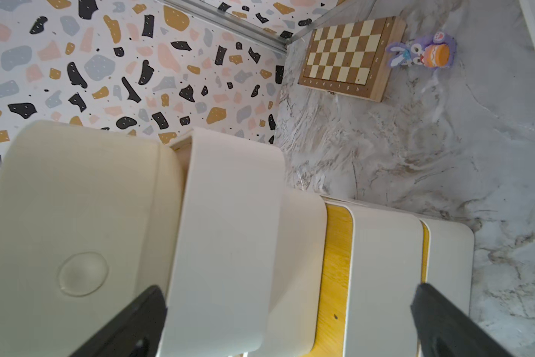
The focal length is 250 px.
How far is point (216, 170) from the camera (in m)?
0.150
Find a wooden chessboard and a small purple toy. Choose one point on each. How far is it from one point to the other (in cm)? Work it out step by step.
Wooden chessboard: at (346, 62), depth ≈ 46.6 cm
Small purple toy: at (429, 51), depth ≈ 31.9 cm
Offset in the image plane ≈ 8.0 cm
Depth offset = 46.6 - 31.9 = 14.7 cm
Distance = √(offset in the image plane² + depth offset²) = √(8.0² + 14.7²) = 16.7 cm
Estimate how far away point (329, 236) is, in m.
0.203
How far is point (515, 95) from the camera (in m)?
0.270
